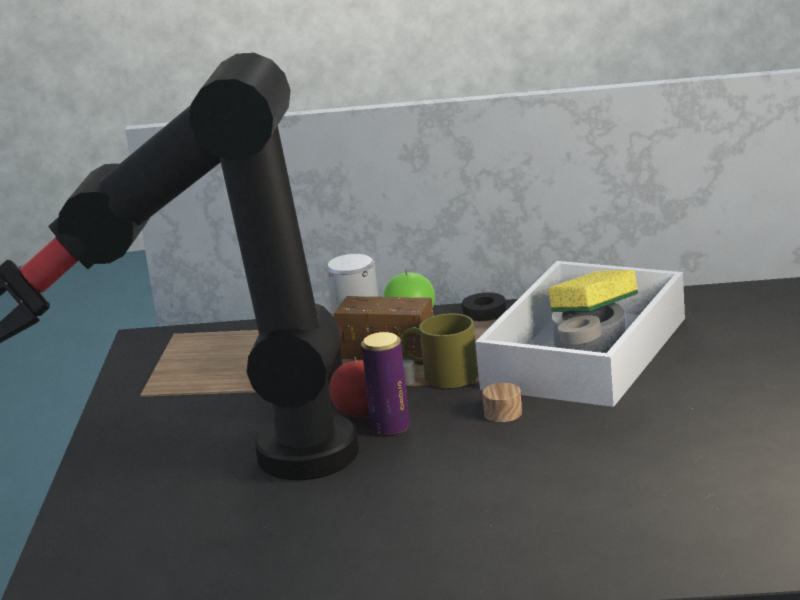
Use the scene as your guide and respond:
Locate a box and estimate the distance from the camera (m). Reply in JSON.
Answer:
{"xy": [379, 319], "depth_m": 2.711}

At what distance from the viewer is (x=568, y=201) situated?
319.0 cm

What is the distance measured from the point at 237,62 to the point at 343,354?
1.979ft

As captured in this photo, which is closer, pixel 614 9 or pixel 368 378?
pixel 368 378

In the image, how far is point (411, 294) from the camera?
9.225 feet

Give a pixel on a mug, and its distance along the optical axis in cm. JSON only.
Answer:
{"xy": [445, 350], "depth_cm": 260.6}

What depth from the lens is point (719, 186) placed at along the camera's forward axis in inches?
124.75

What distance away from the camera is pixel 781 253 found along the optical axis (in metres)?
3.212

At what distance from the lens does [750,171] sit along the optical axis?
3156 millimetres

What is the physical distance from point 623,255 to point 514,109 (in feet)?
1.070

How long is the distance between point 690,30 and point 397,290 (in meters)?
2.687

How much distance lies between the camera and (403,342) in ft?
8.750

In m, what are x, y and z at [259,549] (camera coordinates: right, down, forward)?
(-0.172, 0.305, 2.275)

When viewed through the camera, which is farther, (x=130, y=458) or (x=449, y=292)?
(x=449, y=292)

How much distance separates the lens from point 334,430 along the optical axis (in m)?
2.465

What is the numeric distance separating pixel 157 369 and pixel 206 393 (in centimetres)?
12.6

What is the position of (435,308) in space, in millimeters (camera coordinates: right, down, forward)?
(55, 13, 2902)

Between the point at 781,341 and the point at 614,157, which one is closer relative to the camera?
the point at 781,341

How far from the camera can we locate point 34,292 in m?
2.489
